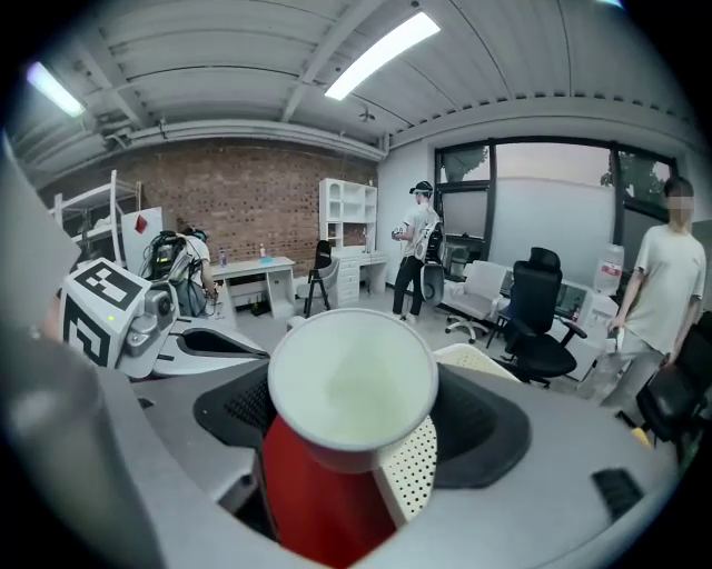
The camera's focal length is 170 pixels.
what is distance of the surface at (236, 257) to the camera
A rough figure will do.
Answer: From where the picture was taken, the surface at (236, 257) is about 210 cm away.
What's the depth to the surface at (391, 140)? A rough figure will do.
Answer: From the viewpoint of this photo, the surface at (391, 140) is 249 cm away.
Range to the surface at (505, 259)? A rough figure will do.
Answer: The scene depth at the surface at (505, 259) is 182 cm.
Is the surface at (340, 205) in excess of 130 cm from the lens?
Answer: yes
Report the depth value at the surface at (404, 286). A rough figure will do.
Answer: From the look of it, the surface at (404, 286) is 199 cm from the camera.
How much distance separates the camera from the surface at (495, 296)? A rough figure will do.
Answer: The surface at (495, 296) is at a depth of 163 cm.
